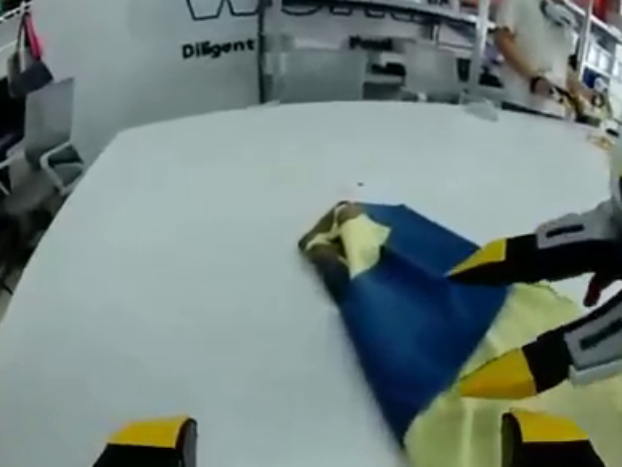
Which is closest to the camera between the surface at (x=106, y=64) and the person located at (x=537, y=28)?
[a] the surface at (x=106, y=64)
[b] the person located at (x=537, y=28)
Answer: [b] the person located at (x=537, y=28)
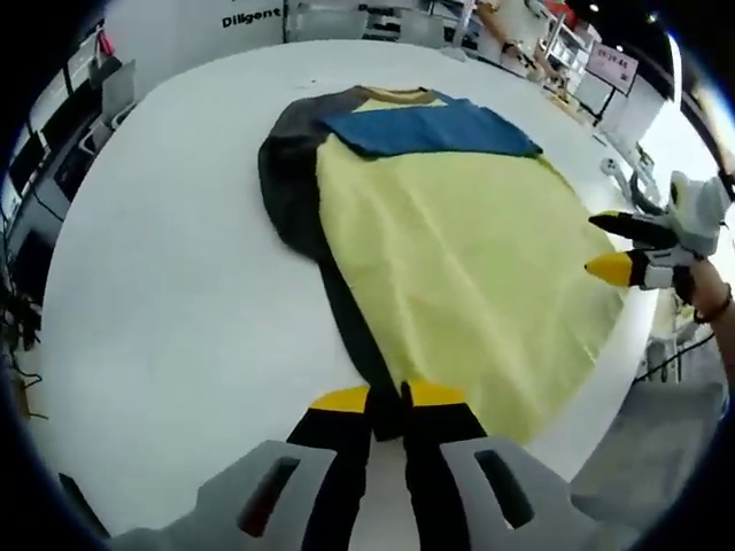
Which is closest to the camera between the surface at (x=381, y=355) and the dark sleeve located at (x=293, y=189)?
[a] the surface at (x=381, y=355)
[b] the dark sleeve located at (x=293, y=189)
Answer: [a] the surface at (x=381, y=355)
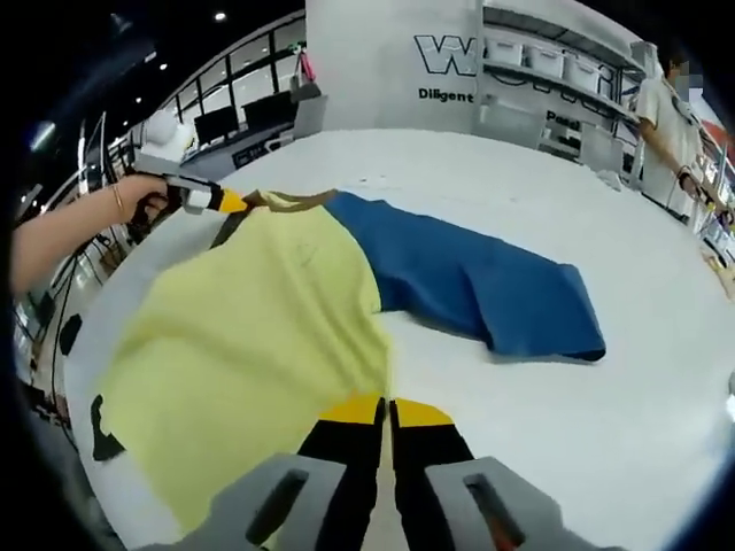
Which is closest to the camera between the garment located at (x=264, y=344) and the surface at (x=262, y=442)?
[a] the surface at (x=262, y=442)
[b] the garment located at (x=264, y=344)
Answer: [a] the surface at (x=262, y=442)
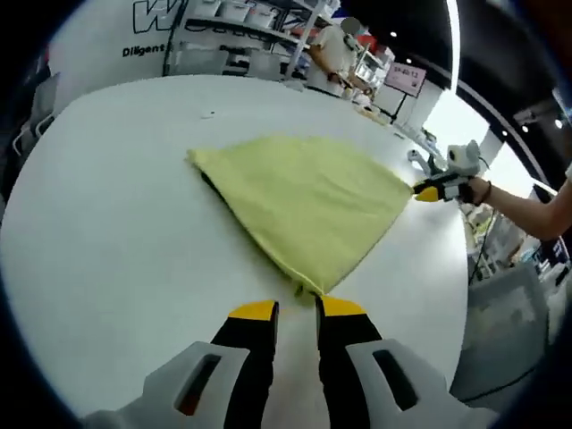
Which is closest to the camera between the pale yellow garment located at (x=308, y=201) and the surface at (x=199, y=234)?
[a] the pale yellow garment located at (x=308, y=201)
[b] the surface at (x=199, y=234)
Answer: [b] the surface at (x=199, y=234)
